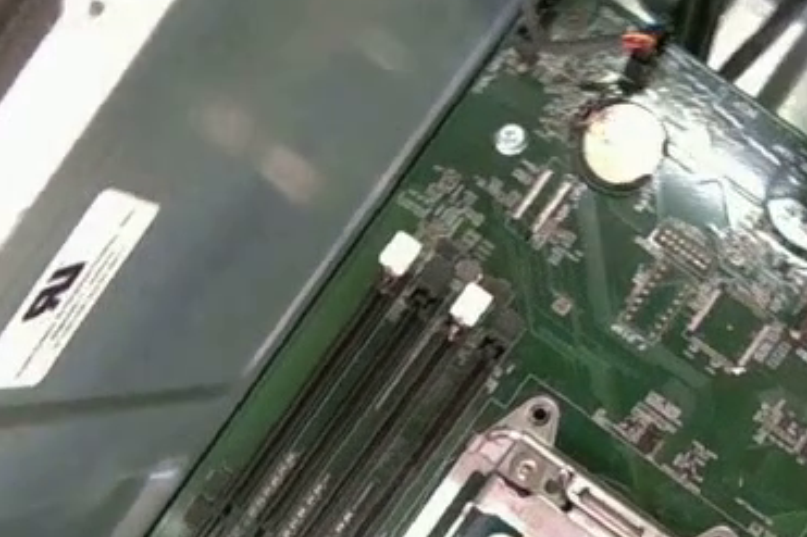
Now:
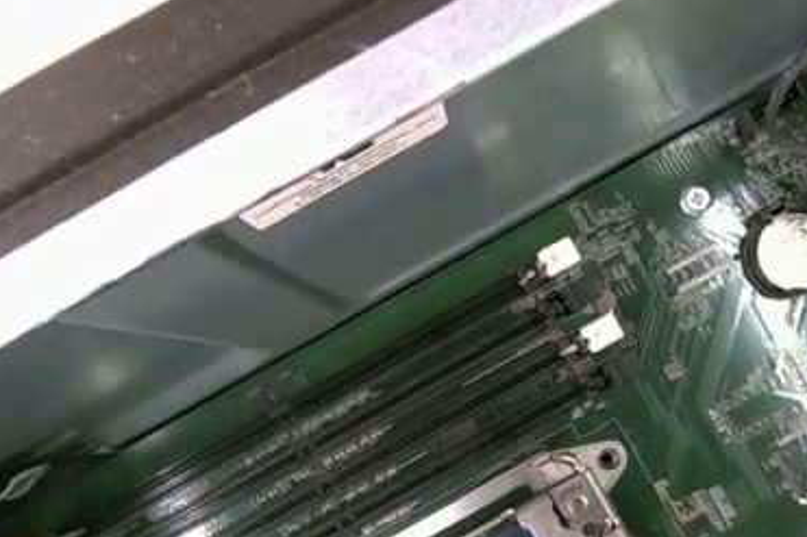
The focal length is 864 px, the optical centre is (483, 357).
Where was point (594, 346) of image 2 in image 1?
[470, 320]
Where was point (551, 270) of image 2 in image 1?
[399, 269]
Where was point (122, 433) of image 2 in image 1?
out of view
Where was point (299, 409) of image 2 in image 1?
[236, 498]
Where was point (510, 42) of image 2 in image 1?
[49, 148]
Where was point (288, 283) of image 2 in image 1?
[131, 404]
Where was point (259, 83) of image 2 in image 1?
out of view
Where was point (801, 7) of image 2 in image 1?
out of view
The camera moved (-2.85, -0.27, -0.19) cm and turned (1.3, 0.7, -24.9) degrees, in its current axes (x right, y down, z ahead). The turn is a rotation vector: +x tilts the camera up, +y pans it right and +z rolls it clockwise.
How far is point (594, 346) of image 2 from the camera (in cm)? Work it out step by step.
In image 1: (470, 320)
Lens distortion: small
Without the rotation = (470, 320) rotated by (-1.3, -0.7, 24.9) degrees = (472, 335)
Parallax in x = 472 - 594 = -122 px
Pixels from centre = 472 - 483 = -11 px
Depth = (focal length · move right - pixels from centre · move ahead) / parallax = (864 · (-2.85) - (-11) · (-0.19)) / (-122) = (-2462.4 - 2.09) / (-122) = -2464.49 / (-122) = 20.2 cm
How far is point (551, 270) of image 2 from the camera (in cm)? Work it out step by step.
In image 1: (399, 269)
Lens distortion: small
Without the rotation = (399, 269) rotated by (-1.3, -0.7, 24.9) degrees = (430, 259)
Parallax in x = 430 - 551 = -121 px
Pixels from centre = 430 - 483 = -53 px
Depth = (focal length · move right - pixels from centre · move ahead) / parallax = (864 · (-2.85) - (-53) · (-0.19)) / (-121) = (-2462.4 - 10.07) / (-121) = -2472.47 / (-121) = 20.4 cm
